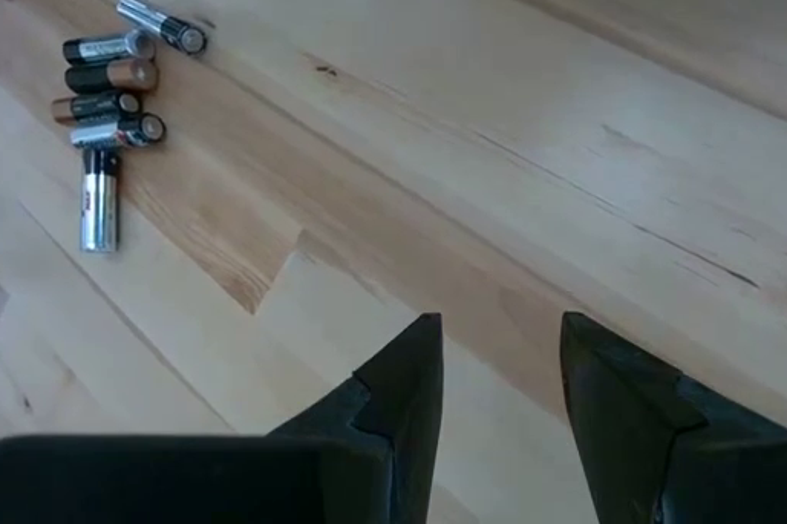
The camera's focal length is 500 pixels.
[request] Pulling the AA battery at (123, 46) toward the side edge of the photo it's closest to: left or right?
[reply] left
[request] If the camera were level and pointing due south, would the copper-topped black battery at (112, 104) be toward the west or east?
[reply] east
[request] Would you agree or disagree that, from the camera's view, the AA battery at (123, 46) is not on the gripper's right?
[reply] agree
